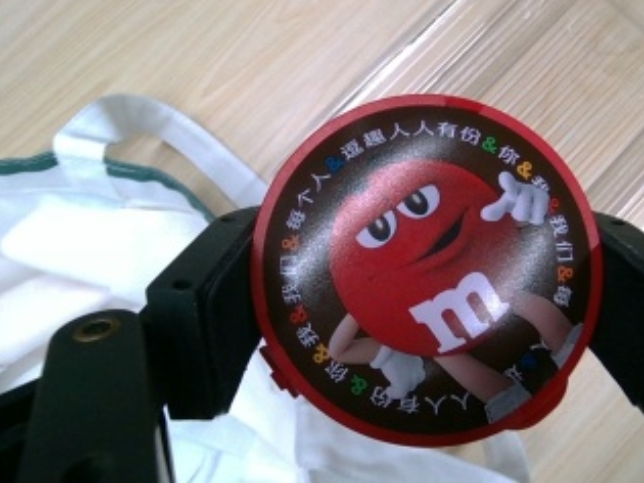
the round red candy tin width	2.6 inches
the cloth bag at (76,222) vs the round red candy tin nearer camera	The round red candy tin
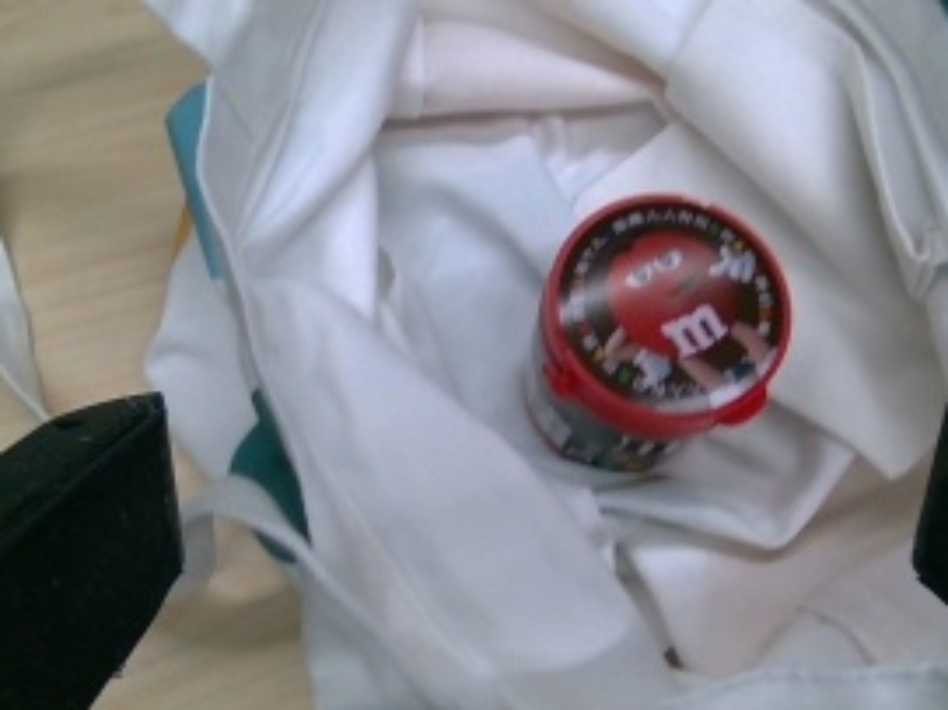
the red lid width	2.5 inches
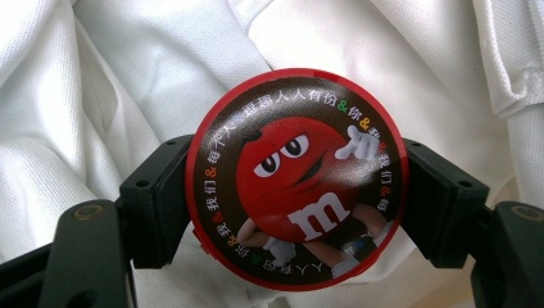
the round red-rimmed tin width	2.5 inches
